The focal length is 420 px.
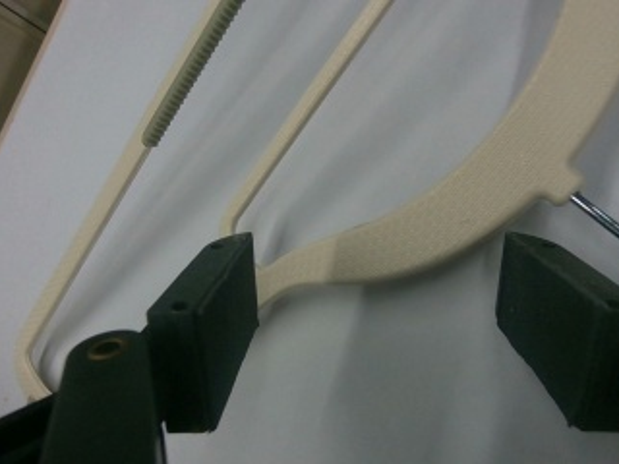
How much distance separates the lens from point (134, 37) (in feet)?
0.93

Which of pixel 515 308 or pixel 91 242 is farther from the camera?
pixel 91 242

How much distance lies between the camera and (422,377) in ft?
0.36

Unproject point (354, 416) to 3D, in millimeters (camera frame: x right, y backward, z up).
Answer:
(13, -119, -53)

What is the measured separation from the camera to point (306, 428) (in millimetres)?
127

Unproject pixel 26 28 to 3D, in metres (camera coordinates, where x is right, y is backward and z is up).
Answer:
(-0.865, -1.363, 0.627)

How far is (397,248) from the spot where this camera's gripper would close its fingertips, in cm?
1.3

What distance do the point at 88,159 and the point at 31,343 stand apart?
10.9 cm

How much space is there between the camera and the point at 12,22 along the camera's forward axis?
1.34 meters

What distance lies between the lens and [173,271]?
18.7 cm

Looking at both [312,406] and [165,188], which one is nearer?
[312,406]

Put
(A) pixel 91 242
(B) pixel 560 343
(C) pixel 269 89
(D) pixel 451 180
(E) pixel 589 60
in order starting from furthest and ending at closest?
(A) pixel 91 242, (C) pixel 269 89, (D) pixel 451 180, (E) pixel 589 60, (B) pixel 560 343

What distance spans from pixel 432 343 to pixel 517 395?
2.4 centimetres

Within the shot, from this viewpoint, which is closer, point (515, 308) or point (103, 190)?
point (515, 308)

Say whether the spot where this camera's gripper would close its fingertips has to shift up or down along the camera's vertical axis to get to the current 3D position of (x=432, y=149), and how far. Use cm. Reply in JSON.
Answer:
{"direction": "up", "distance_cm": 3.3}

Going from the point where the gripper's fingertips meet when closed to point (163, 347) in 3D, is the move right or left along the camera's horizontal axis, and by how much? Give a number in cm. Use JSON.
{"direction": "left", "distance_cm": 4.3}

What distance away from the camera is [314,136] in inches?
6.34

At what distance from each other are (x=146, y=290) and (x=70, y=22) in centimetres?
28.9

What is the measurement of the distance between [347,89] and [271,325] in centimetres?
9.1

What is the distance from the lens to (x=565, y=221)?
0.328 ft

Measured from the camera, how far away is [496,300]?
10.3 cm

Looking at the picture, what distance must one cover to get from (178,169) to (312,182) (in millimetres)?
83

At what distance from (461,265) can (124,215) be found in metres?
0.18

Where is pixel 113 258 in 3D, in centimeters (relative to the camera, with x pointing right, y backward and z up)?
(-9.7, -21.8, -1.3)

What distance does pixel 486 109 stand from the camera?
12.3 cm

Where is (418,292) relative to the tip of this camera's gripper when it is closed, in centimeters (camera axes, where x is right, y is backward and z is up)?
(1.2, -0.7, -1.0)

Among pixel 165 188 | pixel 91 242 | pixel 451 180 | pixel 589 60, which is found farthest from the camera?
pixel 91 242
